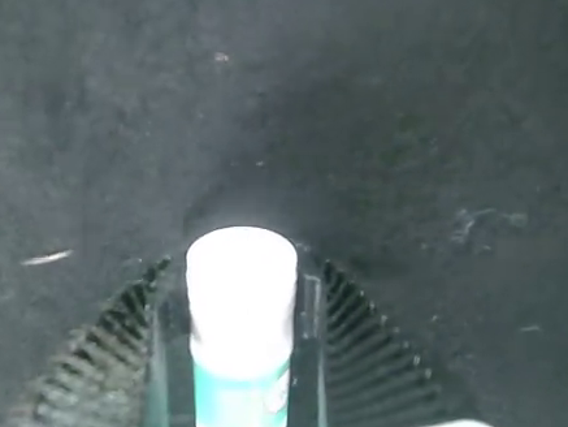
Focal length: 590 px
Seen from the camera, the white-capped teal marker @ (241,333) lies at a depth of 11.7 cm.
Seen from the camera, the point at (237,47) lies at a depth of 10.8 cm.
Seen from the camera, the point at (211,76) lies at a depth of 11.1 cm.
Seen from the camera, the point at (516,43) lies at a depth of 10.8 cm.
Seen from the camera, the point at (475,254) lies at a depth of 12.9 cm.
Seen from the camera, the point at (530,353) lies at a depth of 14.3 cm.
